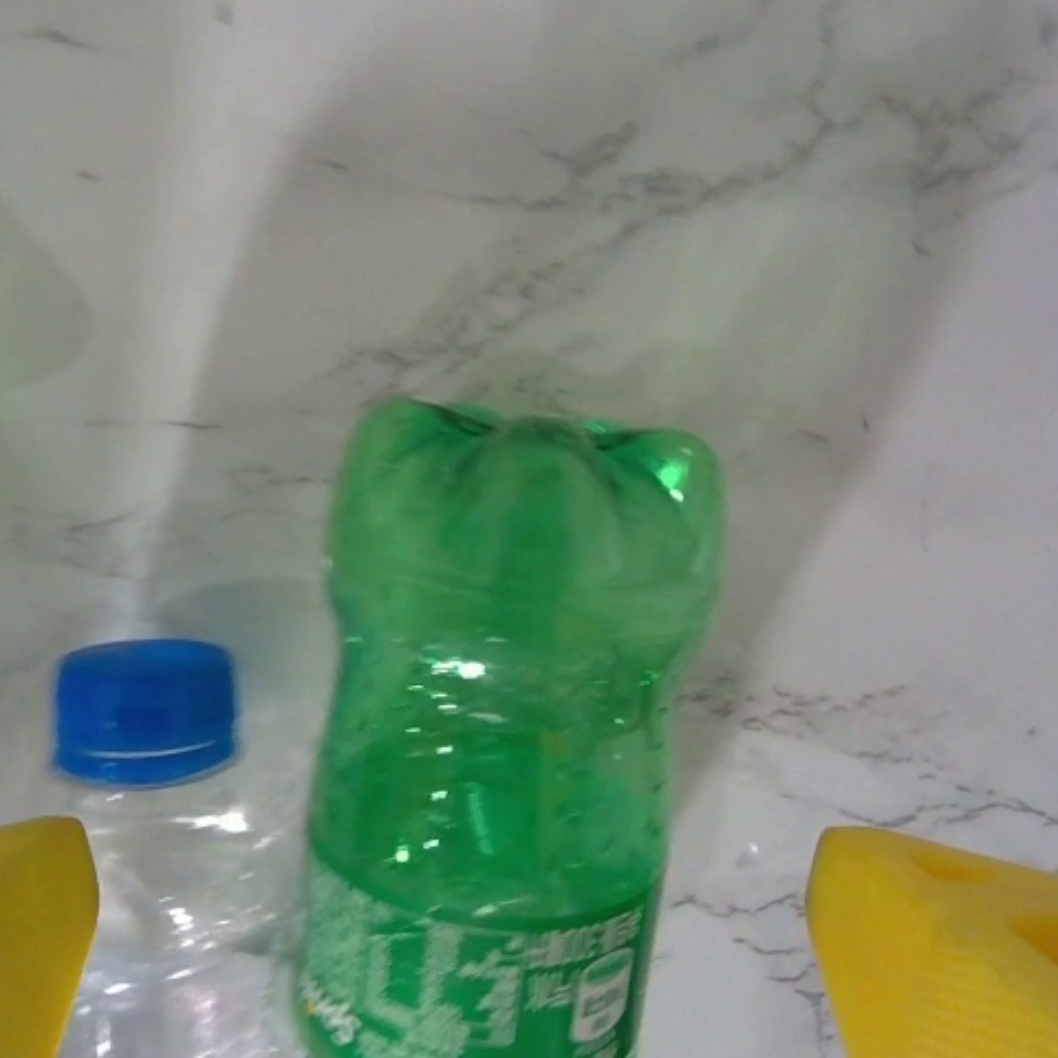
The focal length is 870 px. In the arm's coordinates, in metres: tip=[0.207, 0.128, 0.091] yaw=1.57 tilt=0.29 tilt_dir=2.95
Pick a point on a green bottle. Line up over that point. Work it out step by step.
Green bottle: at (525, 563)
Going straight down, the gripper lands at: (444, 766)
Offset right in the picture ≈ 0.011 m
Offset up in the picture ≈ 0.028 m
Picture right, in the arm's axes = (cos(yaw), sin(yaw)) = (cos(1.57), sin(1.57)) = (0.001, 1.000)
Picture up, in the arm's axes = (-sin(yaw), cos(yaw)) = (-1.000, 0.001)
Move = offset right · picture right + offset up · picture up = 0.011 · (0.001, 1.000) + 0.028 · (-1.000, 0.001) = (-0.028, 0.011) m
Goal = tip + move = (0.207, 0.128) + (-0.028, 0.011) = (0.179, 0.139) m
Distance to move = √((-0.028)² + 0.011²) = 0.030 m
Already lined up (within 0.02 m)? 0.030 ≥ 0.02, so no
